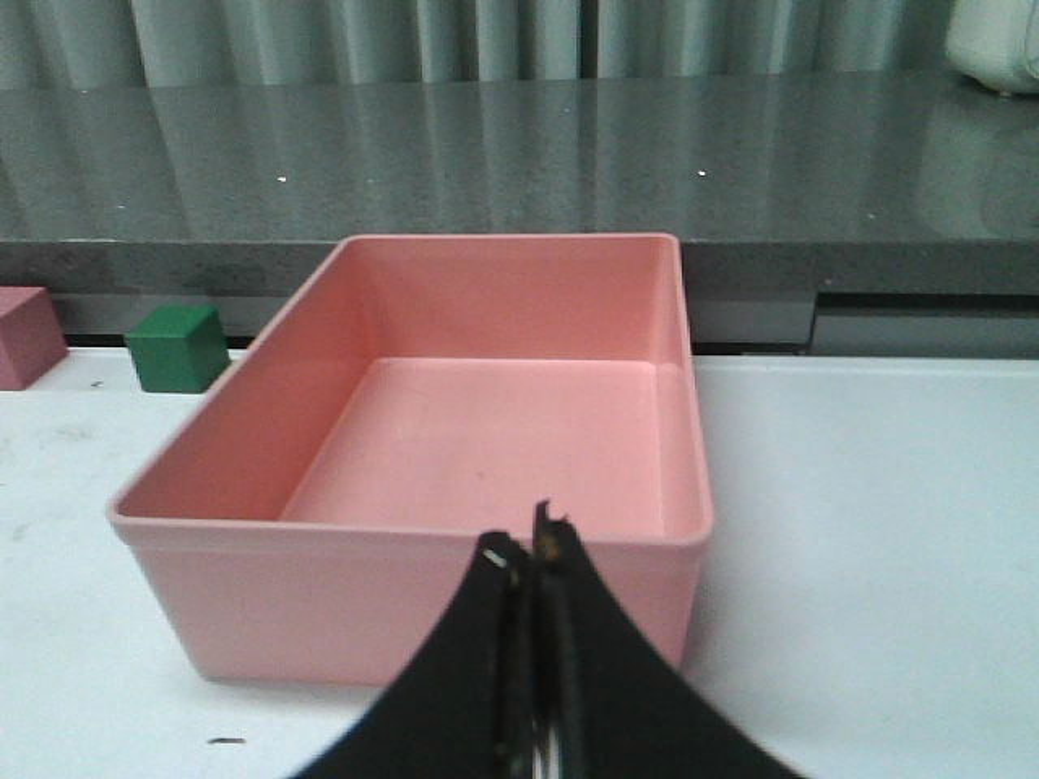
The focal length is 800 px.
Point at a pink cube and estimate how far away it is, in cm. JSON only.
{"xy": [30, 331], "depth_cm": 62.5}
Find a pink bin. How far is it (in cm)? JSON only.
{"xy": [445, 382], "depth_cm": 59.1}
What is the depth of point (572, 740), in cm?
6.7
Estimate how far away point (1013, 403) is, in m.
0.537
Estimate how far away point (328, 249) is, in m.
0.606
